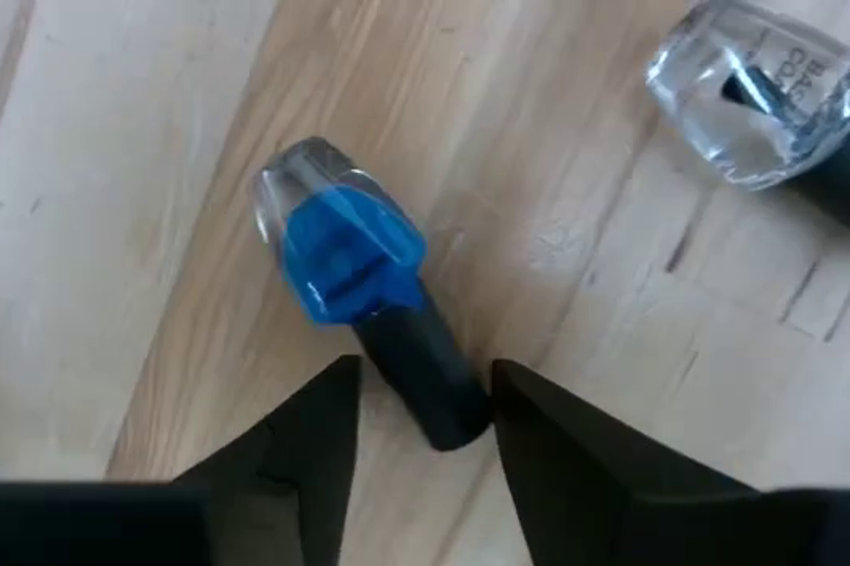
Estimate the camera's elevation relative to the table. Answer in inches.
4.2 inches
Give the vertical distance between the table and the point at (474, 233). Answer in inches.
0.0 inches
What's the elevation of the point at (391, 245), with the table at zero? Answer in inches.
0.7 inches
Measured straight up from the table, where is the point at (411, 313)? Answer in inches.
0.6 inches
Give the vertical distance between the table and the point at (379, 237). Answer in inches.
0.6 inches
